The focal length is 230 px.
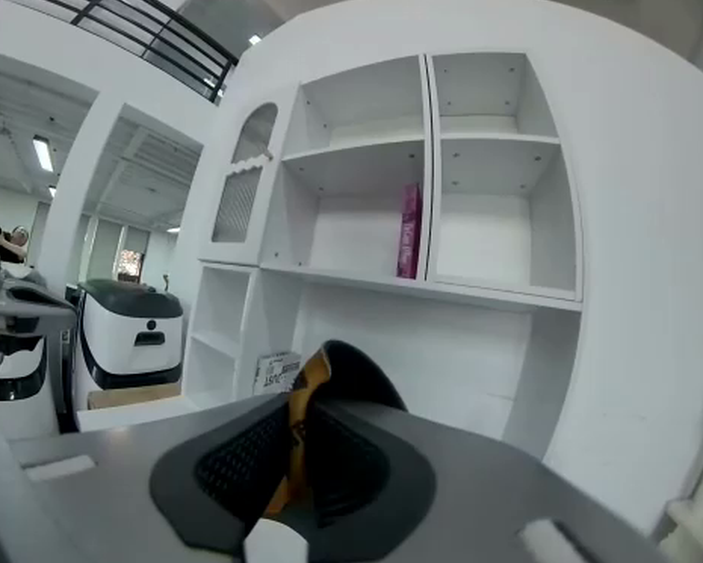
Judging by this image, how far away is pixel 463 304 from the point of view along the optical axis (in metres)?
0.629

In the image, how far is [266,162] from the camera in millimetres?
594

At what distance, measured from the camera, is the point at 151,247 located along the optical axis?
4.778 meters

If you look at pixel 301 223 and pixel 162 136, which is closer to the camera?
pixel 301 223

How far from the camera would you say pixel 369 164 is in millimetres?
574

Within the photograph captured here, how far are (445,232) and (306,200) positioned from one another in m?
0.447

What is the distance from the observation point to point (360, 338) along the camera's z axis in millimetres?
734

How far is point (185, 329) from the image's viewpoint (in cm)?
118.8

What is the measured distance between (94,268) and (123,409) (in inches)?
274.61

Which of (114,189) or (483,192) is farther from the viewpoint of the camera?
(114,189)

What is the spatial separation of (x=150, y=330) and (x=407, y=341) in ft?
3.792

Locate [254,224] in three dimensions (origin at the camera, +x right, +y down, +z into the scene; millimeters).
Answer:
(-260, -157, 574)

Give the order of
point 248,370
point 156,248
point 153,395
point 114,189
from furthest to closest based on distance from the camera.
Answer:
point 156,248
point 114,189
point 153,395
point 248,370

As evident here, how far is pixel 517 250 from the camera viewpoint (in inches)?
22.78

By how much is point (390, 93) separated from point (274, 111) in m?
0.389

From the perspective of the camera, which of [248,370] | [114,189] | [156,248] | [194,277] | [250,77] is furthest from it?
[156,248]

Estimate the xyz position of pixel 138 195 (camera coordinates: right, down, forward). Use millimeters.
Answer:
(-3766, -1599, 2875)

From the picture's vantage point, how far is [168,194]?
287.3cm

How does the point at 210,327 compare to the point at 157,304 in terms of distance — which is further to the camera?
the point at 157,304

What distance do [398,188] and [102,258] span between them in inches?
296.03

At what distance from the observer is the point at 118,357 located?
68.0 centimetres

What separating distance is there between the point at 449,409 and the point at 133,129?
10.425 ft

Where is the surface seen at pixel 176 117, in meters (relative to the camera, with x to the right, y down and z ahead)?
(-1.365, -1.379, 1.277)
